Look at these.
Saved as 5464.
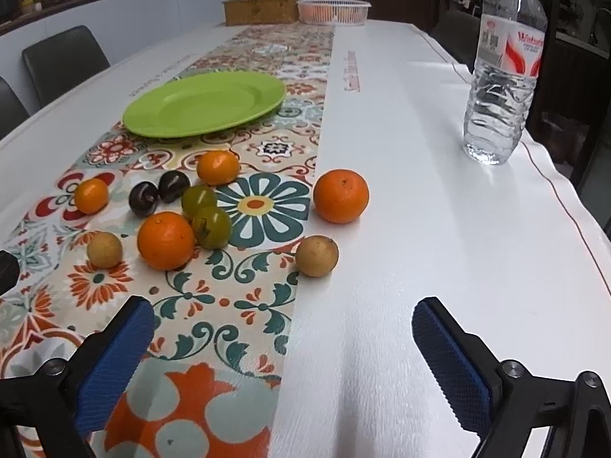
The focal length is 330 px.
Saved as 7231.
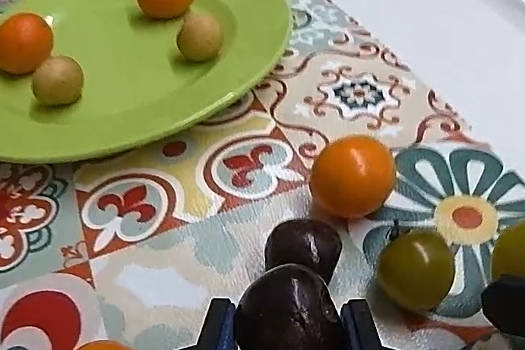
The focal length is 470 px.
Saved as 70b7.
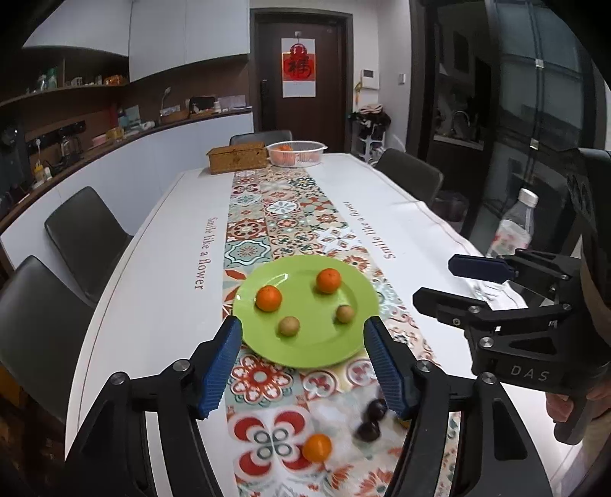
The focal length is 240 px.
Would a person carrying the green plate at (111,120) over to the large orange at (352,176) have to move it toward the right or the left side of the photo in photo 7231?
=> Right.
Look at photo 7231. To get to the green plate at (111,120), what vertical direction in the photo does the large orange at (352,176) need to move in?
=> Up.
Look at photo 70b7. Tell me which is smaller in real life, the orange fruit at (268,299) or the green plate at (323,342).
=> The orange fruit.
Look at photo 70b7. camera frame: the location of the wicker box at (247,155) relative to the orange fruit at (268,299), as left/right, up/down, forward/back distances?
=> Left 18.5 cm, then up 49.5 cm, then forward 57.4 cm.
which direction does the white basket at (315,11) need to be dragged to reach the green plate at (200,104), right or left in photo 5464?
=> Left.
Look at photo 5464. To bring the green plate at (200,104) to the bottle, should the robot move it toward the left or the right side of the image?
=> Right.
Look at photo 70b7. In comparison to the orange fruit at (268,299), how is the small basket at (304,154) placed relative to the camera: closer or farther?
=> Farther.
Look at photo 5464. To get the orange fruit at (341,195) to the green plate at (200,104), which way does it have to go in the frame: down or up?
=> Up.
